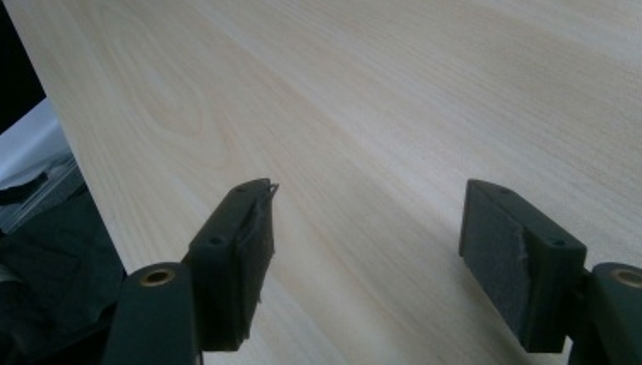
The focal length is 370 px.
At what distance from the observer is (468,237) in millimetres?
101

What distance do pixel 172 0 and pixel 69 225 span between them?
175 millimetres

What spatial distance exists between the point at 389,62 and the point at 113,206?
15.0 cm

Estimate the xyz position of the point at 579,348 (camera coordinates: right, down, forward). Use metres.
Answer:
(0.047, 0.030, 0.065)

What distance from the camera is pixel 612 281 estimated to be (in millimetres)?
61

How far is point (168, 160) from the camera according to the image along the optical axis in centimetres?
18.7

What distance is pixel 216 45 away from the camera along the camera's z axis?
0.695 ft

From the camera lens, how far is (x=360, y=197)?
0.143 meters

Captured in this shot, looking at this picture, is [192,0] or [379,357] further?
[192,0]

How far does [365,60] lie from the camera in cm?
16.9

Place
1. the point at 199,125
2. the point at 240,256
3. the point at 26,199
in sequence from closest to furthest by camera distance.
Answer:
the point at 240,256
the point at 199,125
the point at 26,199

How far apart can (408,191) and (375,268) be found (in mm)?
31

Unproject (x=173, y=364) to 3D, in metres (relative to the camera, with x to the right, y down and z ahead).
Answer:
(-0.019, 0.024, 0.049)

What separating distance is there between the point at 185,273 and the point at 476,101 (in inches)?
4.81

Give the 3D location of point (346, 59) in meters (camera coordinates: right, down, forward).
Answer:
(0.012, -0.058, 0.173)

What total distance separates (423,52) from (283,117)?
6.9cm

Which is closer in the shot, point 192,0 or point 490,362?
point 490,362

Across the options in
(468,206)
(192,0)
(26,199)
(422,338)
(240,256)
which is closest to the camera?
(240,256)

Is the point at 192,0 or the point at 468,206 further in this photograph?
the point at 192,0

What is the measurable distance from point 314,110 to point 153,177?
87mm

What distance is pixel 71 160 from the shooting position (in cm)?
114.3

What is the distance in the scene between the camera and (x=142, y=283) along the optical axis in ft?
0.212

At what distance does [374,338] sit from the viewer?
0.121 metres
